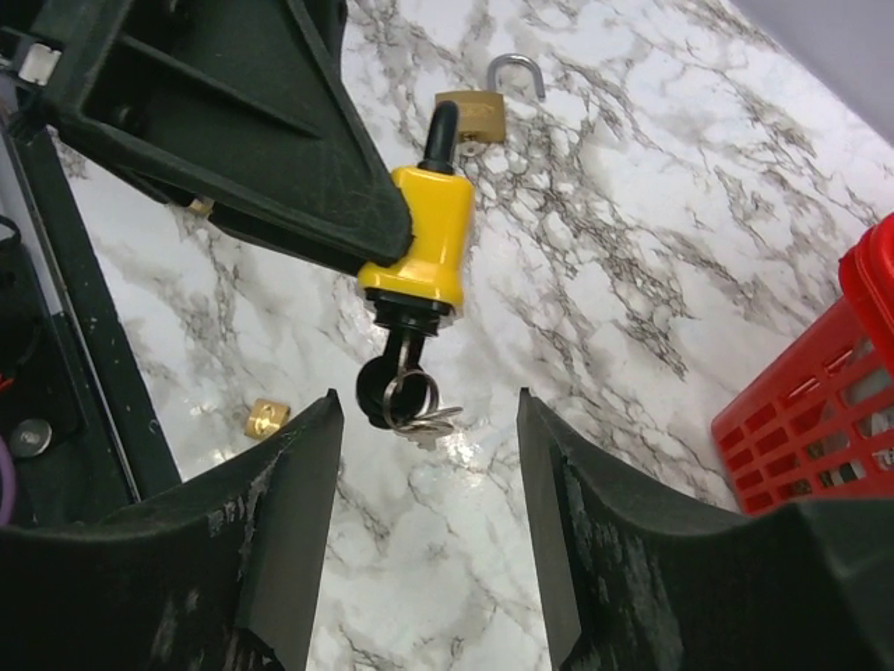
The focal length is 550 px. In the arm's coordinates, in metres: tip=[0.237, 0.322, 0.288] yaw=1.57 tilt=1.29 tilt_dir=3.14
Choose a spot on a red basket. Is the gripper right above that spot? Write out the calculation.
Red basket: at (808, 432)
Where the gripper would land: (429, 425)
Gap right in the image ≈ 0.199 m
Gap up in the image ≈ 0.028 m
Image right, in the arm's axes = (cos(yaw), sin(yaw)) = (cos(1.57), sin(1.57)) = (0.001, 1.000)
Image up, in the arm's axes = (-sin(yaw), cos(yaw)) = (-1.000, 0.001)
Move = gap right * image right + gap up * image up = 0.199 * (0.001, 1.000) + 0.028 * (-1.000, 0.001) = (-0.028, 0.199) m
Goal = tip + move = (0.237, 0.322) + (-0.028, 0.199) = (0.209, 0.521) m
Length of the move = sqrt((-0.028)^2 + 0.199^2) = 0.201 m
Lined up (within 0.02 m)? 0.201 >= 0.02, so no
